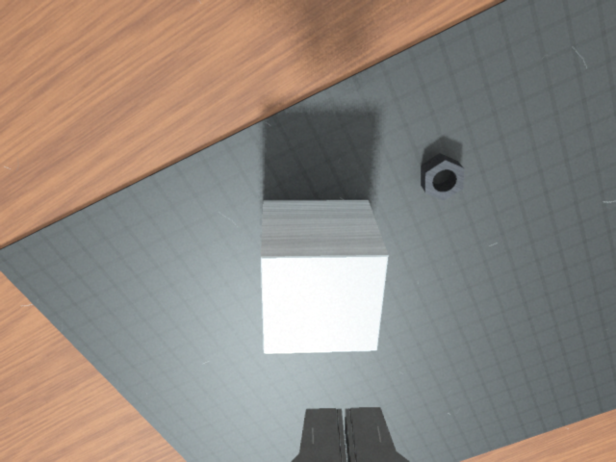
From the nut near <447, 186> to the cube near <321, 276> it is 72 mm.
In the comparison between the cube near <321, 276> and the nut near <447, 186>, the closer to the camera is the cube.
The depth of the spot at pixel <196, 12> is 181 mm.
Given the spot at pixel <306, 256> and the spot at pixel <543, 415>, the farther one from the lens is the spot at pixel <543, 415>.
